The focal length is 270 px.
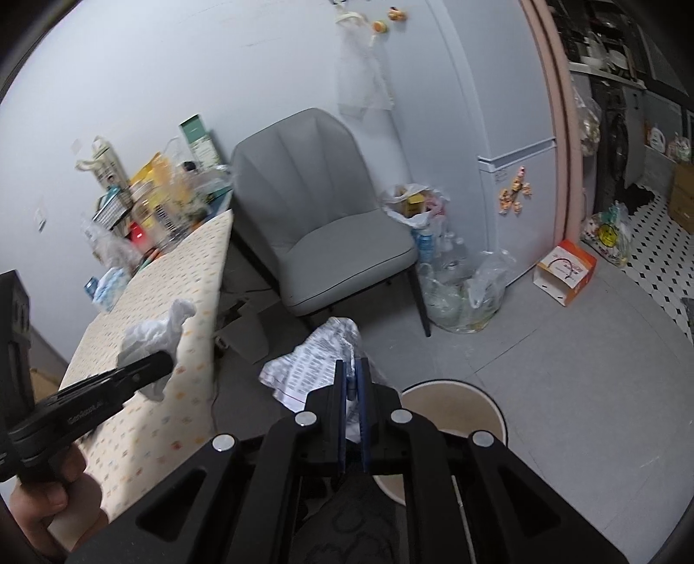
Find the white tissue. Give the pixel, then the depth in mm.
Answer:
(152,339), 159 mm

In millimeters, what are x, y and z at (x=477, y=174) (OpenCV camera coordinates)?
(425, -403, 726)

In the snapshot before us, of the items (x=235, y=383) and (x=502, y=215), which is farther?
(x=235, y=383)

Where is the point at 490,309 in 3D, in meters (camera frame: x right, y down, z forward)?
(0.527, 0.042, 0.879)

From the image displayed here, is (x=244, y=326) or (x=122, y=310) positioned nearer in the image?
(x=122, y=310)

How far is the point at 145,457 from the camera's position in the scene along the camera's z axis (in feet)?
0.517

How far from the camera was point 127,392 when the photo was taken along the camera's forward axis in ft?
0.392

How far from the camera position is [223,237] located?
1.657 feet

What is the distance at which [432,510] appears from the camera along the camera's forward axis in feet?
0.136

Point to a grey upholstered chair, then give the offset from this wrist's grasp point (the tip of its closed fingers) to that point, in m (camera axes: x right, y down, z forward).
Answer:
(330, 208), offset (-0.068, -0.384, 0.872)

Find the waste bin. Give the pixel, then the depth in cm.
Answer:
(456, 404), 47.2 cm

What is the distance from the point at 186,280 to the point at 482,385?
0.894 meters

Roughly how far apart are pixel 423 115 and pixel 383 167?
0.373 metres

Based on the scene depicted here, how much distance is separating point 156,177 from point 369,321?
99.3 cm

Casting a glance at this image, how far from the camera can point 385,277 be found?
2.492ft

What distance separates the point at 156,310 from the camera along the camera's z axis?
0.362 metres

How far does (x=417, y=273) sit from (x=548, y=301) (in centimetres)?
61.6

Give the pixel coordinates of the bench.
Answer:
(174, 391)

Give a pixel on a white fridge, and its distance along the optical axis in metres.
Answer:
(533, 230), 0.851 metres

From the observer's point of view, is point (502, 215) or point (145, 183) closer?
point (145, 183)

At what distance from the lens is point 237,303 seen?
4.029ft

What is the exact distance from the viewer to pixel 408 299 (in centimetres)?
117.6
